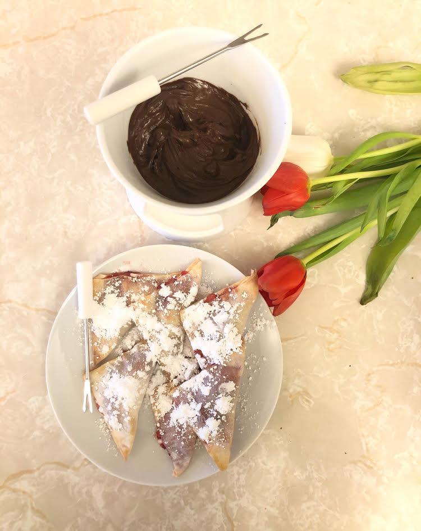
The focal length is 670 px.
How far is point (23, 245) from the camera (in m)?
0.613
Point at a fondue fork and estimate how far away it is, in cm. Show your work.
Location: (149, 86)
Endpoints: (87, 117), (267, 34)
Apparent span = √((267 - 87)² + (117 - 34)²) = 198 px
Actual span ≈ 13.7 cm
Distance from the camera = focal length × actual span / apparent span = 670 × 13.7 / 198 = 46.4 cm
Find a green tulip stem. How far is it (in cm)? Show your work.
Location: (342, 238)
Endpoints: (302, 261), (397, 208)
Apparent span = √((397 - 302)² + (261 - 208)²) = 109 px
Actual span ≈ 9.6 cm
Distance from the camera = focal length × actual span / apparent span = 670 × 9.6 / 109 = 59.0 cm
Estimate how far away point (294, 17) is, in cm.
62.6
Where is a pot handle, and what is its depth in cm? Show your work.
Location: (177, 222)
Endpoints: (135, 210), (220, 232)
Apparent span = √((220 - 135)² + (232 - 210)²) = 88 px
Actual span ≈ 7.6 cm
Distance from the camera = focal length × actual span / apparent span = 670 × 7.6 / 88 = 57.9 cm
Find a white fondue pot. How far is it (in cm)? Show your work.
Location: (219, 73)
Endpoints: (179, 238), (214, 29)
Apparent span = √((214 - 179)² + (238 - 29)²) = 212 px
Actual span ≈ 15.4 cm
Distance from the camera = focal length × actual span / apparent span = 670 × 15.4 / 212 = 48.7 cm
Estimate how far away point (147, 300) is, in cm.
58.1
